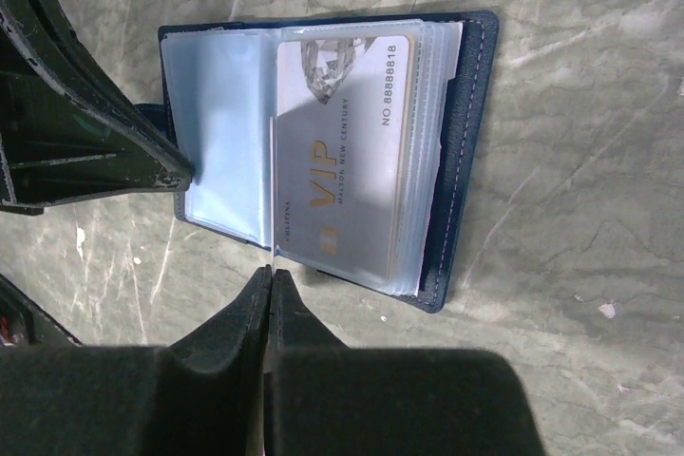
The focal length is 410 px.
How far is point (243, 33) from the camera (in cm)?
17.0
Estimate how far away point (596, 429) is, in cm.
13.9
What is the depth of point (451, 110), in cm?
13.5
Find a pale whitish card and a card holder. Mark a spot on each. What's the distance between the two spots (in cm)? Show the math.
Pale whitish card: at (338, 137), depth ≈ 14.9 cm
Card holder: at (466, 87), depth ≈ 13.1 cm
Difference in the image plane ≈ 4.1 cm
Depth difference = 14.9 − 13.1 = 1.8 cm
Total distance = √(difference in the image plane² + depth difference²) = √(4.1² + 1.8²) = 4.5 cm
